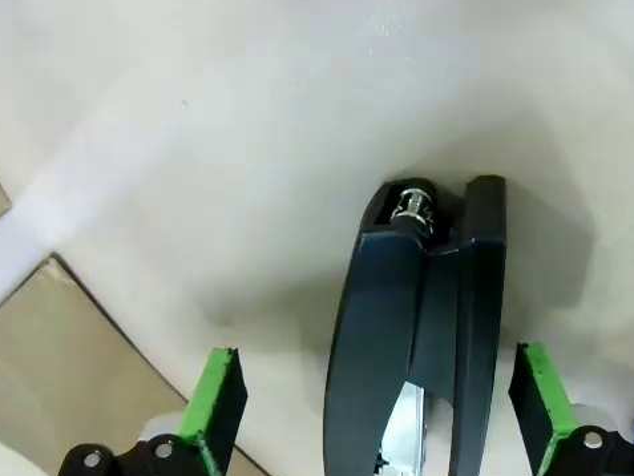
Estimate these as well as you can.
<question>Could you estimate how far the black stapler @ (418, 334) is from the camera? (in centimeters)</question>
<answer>That's 11.3 centimeters.</answer>
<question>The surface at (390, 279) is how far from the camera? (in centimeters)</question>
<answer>10.6 centimeters from the camera.</answer>
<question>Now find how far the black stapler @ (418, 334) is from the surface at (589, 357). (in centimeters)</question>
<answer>I'd say 7.2 centimeters.</answer>
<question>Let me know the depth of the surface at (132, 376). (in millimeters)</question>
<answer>The surface at (132, 376) sits about 181 millimeters away.</answer>
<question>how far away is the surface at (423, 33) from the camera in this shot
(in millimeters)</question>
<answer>About 105 millimeters.</answer>
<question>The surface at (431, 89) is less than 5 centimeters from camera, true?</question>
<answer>No.</answer>
